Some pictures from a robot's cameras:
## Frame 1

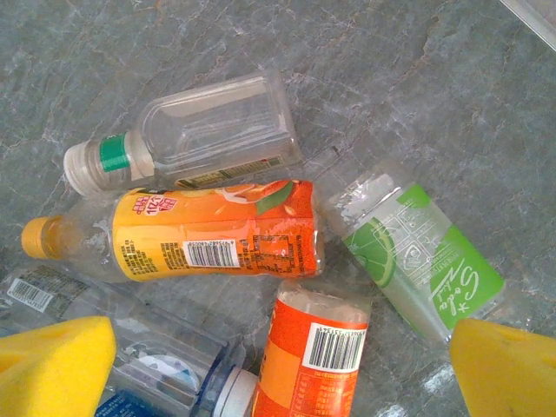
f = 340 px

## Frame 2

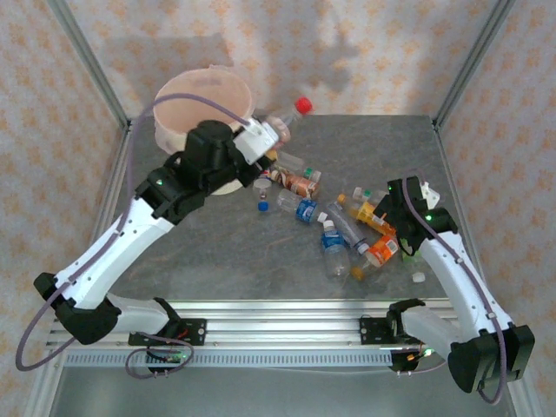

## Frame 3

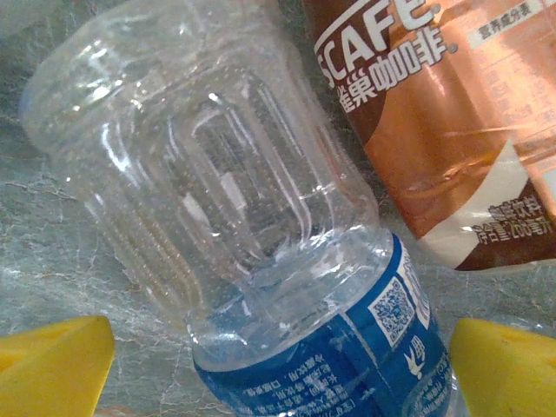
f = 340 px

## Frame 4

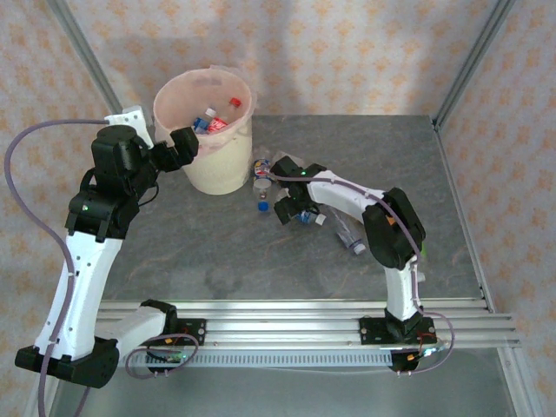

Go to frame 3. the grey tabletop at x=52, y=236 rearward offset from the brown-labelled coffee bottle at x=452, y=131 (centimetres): 4
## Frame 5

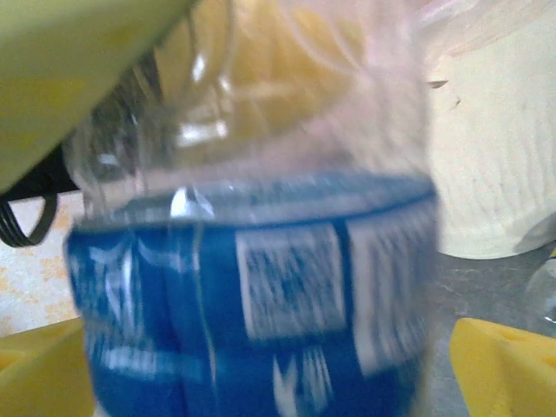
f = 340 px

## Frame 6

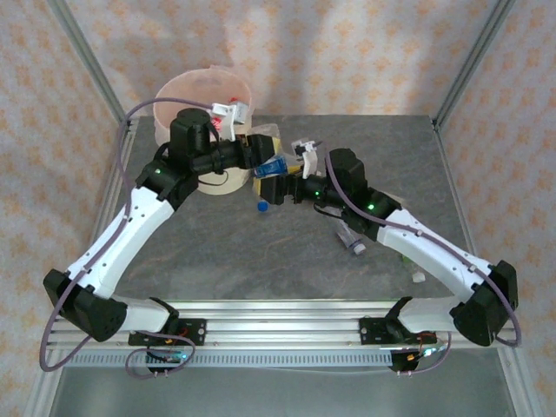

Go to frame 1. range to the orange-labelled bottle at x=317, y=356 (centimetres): 18
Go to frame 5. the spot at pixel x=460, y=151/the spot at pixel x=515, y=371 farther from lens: spot at pixel x=460, y=151
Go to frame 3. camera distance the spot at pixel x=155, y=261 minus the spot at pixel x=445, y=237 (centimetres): 4
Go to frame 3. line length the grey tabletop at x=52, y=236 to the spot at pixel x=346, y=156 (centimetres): 11
